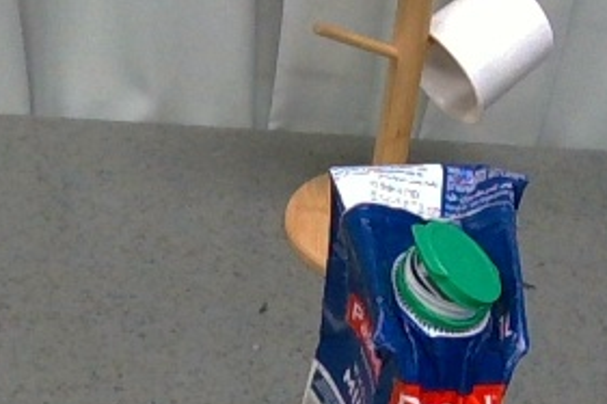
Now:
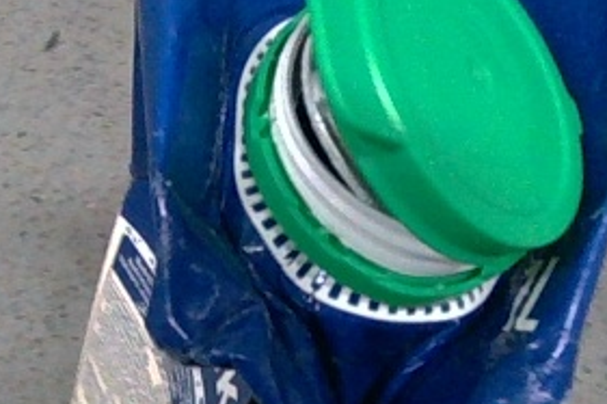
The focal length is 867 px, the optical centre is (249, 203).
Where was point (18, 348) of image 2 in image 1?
out of view
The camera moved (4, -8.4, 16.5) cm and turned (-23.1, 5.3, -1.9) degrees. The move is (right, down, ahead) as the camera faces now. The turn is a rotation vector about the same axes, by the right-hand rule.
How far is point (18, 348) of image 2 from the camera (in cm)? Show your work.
Match in image 1: out of view, so can't triangulate
Depth ≈ 27.5 cm
